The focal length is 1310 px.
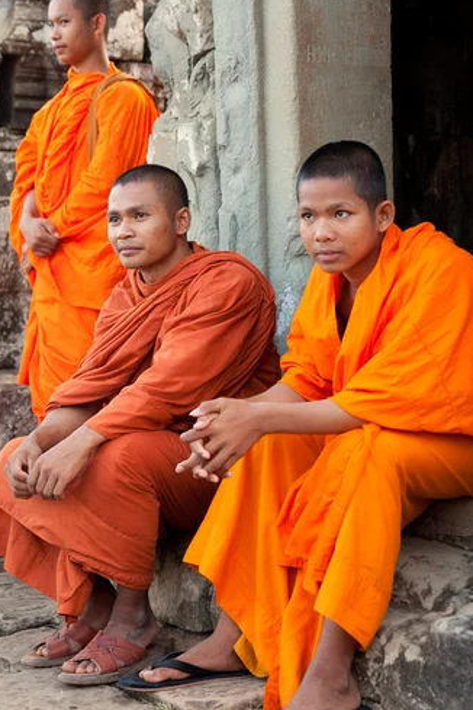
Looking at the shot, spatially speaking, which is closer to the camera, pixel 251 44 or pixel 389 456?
pixel 389 456

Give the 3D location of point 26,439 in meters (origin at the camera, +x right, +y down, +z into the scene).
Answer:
(-0.63, 0.25, 3.94)

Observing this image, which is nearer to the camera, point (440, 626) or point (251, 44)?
point (440, 626)

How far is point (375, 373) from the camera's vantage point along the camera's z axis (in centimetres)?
337

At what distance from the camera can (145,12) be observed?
7240 millimetres

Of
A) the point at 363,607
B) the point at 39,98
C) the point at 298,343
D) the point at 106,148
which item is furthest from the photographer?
the point at 39,98

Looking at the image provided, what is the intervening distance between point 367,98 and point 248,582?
71.0 inches

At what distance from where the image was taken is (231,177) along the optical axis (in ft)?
14.9

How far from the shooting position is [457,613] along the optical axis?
324 centimetres

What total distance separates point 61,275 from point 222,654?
7.03ft

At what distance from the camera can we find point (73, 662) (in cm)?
372

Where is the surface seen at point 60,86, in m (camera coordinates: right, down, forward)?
(-0.94, -1.43, 7.02)

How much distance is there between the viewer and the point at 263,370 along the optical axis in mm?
4140

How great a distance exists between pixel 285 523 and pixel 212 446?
0.35m

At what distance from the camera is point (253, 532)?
353 cm

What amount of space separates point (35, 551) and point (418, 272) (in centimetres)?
144

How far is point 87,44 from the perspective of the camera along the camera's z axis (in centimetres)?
538

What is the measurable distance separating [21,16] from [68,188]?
1842 millimetres

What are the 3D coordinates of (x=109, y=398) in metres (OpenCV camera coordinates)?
(-0.40, 0.14, 4.12)

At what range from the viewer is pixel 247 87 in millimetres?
4444

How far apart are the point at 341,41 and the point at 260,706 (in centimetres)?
220

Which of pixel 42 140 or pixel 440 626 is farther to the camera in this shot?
pixel 42 140

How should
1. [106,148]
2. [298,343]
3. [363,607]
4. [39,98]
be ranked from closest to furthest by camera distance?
[363,607]
[298,343]
[106,148]
[39,98]
